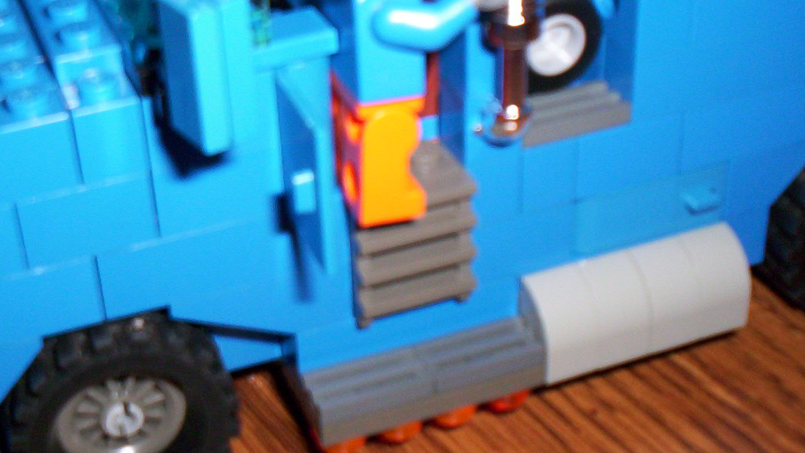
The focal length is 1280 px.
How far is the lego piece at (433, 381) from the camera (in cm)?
17.2
